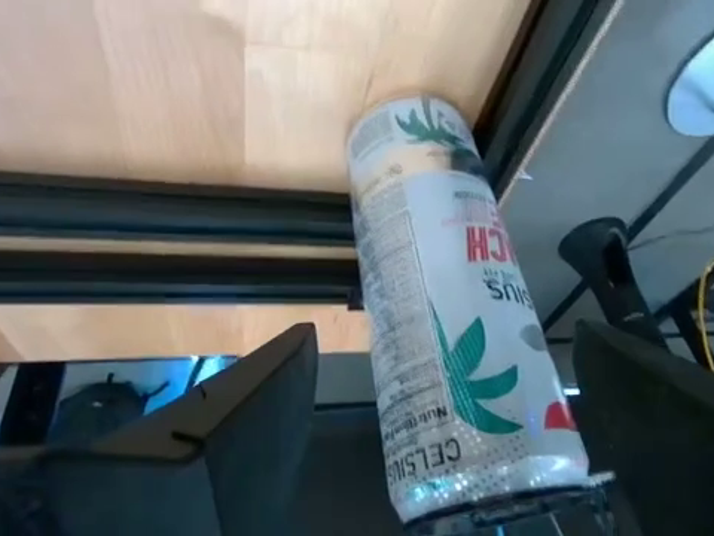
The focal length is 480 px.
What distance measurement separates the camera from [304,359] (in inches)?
3.68

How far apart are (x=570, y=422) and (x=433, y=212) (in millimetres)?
76

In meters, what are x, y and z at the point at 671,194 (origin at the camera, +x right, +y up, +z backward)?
(1.042, 0.244, -1.523)

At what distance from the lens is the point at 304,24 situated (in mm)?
177

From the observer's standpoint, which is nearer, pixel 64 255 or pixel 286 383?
pixel 286 383

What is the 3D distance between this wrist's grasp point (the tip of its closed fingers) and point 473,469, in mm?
31

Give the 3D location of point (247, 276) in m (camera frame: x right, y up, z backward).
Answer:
(-0.060, -0.005, -0.275)

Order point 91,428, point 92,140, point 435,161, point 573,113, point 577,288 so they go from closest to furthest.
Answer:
point 435,161, point 92,140, point 573,113, point 577,288, point 91,428

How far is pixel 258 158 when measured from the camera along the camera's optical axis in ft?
0.744

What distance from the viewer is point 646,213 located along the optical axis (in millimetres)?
1596

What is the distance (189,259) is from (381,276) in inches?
5.77

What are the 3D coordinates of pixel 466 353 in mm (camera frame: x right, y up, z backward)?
(30, -23, -130)

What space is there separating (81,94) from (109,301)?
0.118 meters

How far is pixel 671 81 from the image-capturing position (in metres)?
1.150

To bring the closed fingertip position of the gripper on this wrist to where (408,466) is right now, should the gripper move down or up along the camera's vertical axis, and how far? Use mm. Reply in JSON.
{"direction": "down", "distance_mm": 32}

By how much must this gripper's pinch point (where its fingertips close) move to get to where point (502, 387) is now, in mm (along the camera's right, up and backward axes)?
(18, -12, -15)

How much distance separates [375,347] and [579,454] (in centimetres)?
6.6

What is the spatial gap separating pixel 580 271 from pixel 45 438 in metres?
1.663

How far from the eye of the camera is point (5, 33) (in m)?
0.174

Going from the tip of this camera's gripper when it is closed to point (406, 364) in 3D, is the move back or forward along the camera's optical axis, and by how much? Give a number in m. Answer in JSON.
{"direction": "forward", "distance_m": 0.030}

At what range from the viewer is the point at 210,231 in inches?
9.14

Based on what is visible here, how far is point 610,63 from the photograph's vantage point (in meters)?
1.098

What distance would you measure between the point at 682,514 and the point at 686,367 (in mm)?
23

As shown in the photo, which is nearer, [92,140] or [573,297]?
[92,140]

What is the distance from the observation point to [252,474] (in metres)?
0.073

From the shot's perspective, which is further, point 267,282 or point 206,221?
point 267,282

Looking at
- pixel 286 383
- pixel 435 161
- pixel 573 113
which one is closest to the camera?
pixel 286 383
